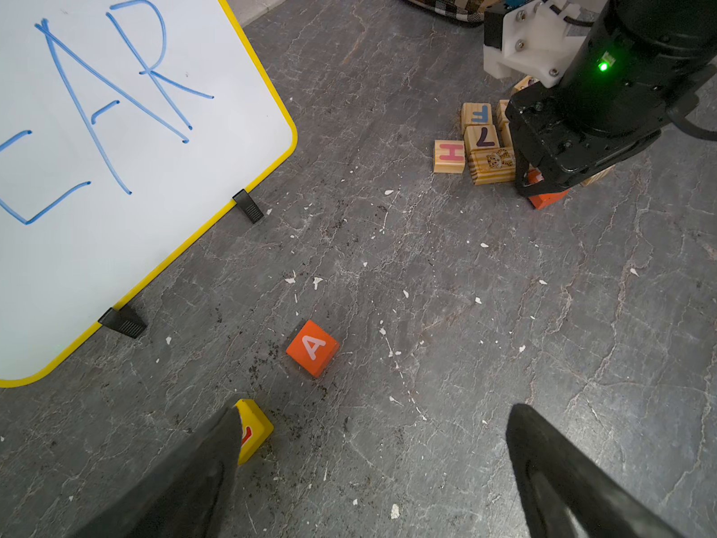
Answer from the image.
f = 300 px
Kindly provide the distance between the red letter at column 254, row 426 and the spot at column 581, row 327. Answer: Around 261 mm, point to point.
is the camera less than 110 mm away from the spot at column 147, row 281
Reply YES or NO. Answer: NO
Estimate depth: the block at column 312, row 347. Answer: 240 mm or so.
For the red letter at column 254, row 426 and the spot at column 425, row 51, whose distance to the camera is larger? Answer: The spot at column 425, row 51 lies farther out.
